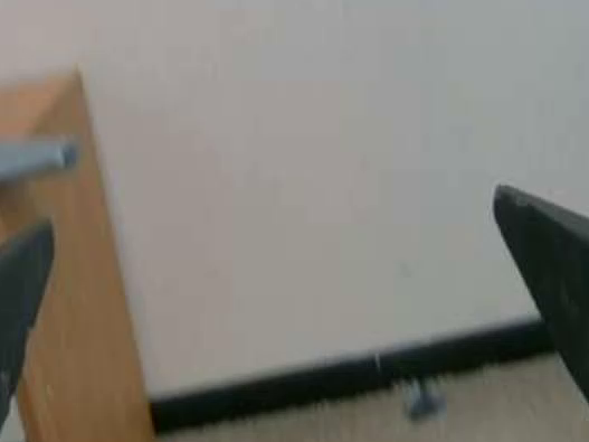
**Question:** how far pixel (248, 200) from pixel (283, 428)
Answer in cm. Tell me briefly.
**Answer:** Pixel (248, 200) and pixel (283, 428) sit about 27.2cm from each other.

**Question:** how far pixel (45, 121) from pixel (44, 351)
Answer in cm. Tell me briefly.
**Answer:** Pixel (45, 121) and pixel (44, 351) sit about 19.6cm from each other.

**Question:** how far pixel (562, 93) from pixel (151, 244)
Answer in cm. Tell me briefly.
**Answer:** Pixel (562, 93) and pixel (151, 244) sit about 61.5cm from each other.

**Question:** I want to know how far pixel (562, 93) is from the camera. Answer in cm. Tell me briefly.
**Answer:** In this image, the depth of pixel (562, 93) is roughly 81.7cm.

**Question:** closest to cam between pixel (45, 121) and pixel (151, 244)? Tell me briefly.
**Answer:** Measured from the camera, the closer of pixel (45, 121) and pixel (151, 244) is pixel (45, 121).

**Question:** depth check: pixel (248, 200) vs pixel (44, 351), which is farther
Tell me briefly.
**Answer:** Ranking pixel (248, 200) and pixel (44, 351) by depth, the farther comes out as pixel (248, 200).

